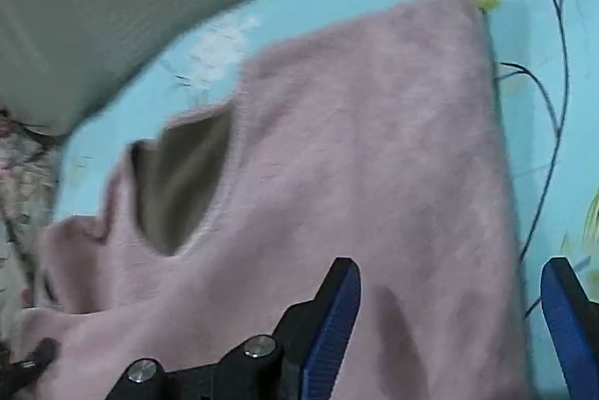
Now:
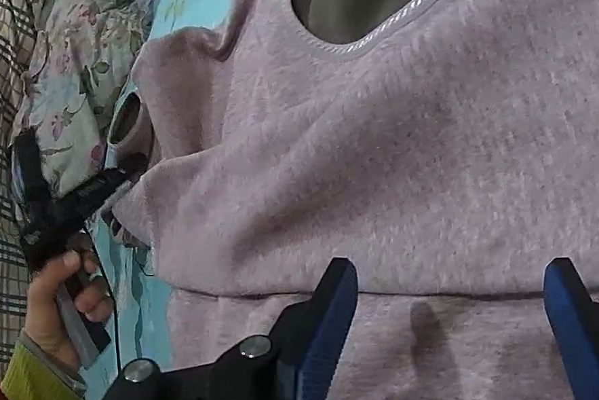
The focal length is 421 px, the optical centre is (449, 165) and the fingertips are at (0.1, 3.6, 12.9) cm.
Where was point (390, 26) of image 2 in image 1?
[194, 243]
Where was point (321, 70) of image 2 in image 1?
[156, 275]
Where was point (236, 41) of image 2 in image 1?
[109, 231]
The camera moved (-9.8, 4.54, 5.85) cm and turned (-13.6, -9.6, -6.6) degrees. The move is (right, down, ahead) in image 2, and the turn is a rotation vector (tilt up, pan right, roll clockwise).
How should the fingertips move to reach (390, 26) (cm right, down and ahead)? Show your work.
In image 1: (194, 243)
Lens distortion: too large to triangulate
Depth ≈ 18.6 cm
Right of the camera ≈ -2.7 cm
Down from the camera ≈ -6.4 cm
From the fingertips = (right, down, depth) - fingertips = (-2.7, -6.4, 18.6) - (0.1, 3.6, 12.9) = (-2.8, -10.0, 5.7) cm
Is that point where the fingertips would close? no
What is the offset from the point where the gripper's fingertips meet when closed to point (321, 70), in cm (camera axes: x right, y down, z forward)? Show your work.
In image 1: (156, 275)
Lens distortion: too large to triangulate
Depth ≈ 20.9 cm
Right of the camera ≈ -6.7 cm
Down from the camera ≈ -5.0 cm
From the fingertips = (right, down, depth) - fingertips = (-6.7, -5.0, 20.9) - (0.1, 3.6, 12.9) = (-6.8, -8.6, 8.0) cm
Is that point where the fingertips would close? no
